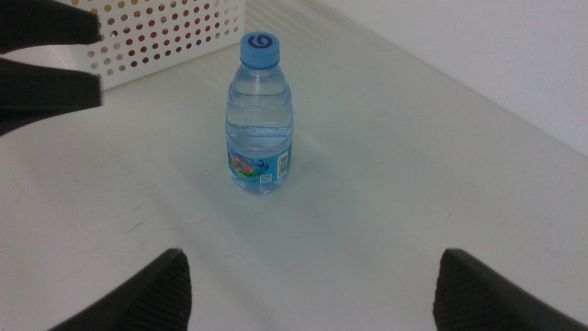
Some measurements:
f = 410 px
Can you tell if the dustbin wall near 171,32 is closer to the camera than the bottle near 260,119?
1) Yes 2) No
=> 2
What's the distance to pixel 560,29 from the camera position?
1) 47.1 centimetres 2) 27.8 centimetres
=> 1
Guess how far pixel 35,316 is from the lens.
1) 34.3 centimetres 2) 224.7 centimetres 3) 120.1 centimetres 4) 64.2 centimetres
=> 1
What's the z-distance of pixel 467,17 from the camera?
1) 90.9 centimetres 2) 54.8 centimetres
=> 2
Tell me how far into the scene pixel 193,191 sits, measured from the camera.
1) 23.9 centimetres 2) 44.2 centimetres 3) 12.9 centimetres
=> 2
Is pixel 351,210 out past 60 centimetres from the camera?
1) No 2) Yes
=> 1
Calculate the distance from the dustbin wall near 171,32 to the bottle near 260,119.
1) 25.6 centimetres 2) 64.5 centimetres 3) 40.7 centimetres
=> 1
